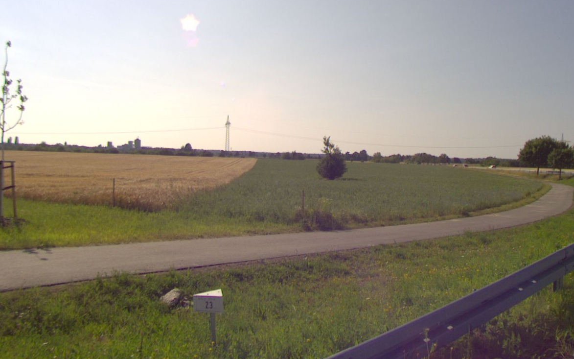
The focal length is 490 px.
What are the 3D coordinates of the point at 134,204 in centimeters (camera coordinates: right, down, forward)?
(-601, 96, 1911)

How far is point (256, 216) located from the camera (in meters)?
17.5

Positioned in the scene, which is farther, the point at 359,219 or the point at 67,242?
the point at 359,219

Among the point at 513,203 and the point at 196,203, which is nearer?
the point at 196,203

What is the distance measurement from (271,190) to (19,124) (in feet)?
73.2

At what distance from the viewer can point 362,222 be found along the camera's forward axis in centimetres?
1910

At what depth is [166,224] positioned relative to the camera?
15.0 meters

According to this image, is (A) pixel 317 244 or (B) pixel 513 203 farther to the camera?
(B) pixel 513 203

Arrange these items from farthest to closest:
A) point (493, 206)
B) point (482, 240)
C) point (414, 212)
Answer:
point (493, 206)
point (414, 212)
point (482, 240)

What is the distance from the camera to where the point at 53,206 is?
1808cm

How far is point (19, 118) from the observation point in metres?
14.1

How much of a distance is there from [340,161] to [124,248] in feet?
220

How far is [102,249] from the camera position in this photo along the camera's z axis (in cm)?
1016

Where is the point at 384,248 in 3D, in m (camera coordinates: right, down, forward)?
(2.44, 1.63, 12.22)

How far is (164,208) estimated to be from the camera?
18723 mm

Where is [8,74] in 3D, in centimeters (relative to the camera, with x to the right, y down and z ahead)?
(-827, -300, 1412)

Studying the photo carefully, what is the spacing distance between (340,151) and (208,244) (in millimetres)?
66560

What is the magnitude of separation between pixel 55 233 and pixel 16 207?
263 inches

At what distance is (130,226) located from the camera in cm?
1397

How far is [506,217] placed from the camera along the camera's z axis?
1004 inches

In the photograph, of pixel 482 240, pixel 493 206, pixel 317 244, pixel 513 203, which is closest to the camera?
pixel 317 244

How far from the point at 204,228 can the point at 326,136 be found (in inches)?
2496

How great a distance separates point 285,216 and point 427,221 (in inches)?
299
